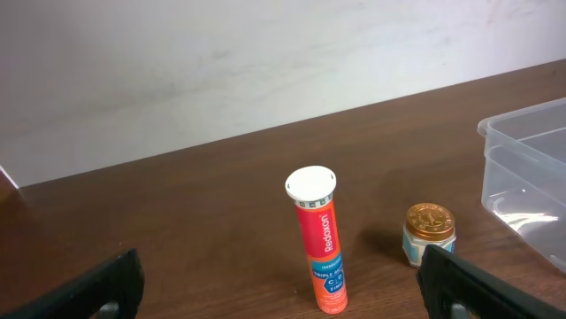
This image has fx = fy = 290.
[request] Give me the signed offset of the small gold-lidded jar from the camera along each of the axes x right, y forward, z up, in centimeters.
[reply] (12.0, 23.8, -6.0)
